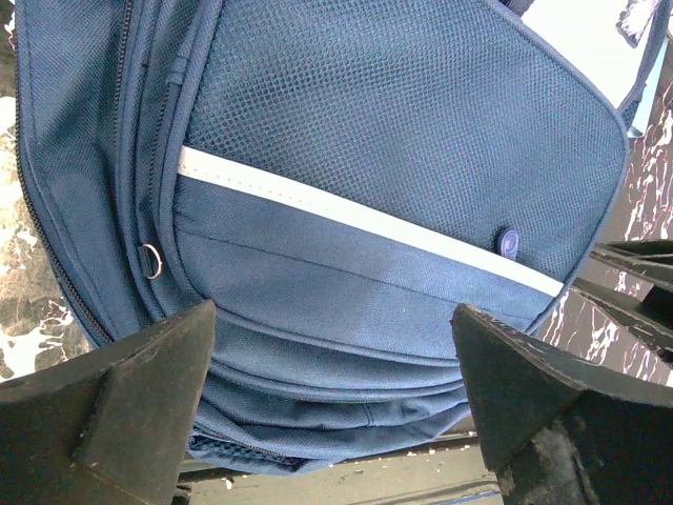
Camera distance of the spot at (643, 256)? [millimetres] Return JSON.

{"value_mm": 247}

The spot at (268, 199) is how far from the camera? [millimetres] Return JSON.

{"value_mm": 151}

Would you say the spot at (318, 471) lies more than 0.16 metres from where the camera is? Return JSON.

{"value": true}

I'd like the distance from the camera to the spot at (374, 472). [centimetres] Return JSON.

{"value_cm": 34.4}

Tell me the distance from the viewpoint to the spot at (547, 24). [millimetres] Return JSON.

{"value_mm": 185}

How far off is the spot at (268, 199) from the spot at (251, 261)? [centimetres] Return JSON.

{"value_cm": 2.6}

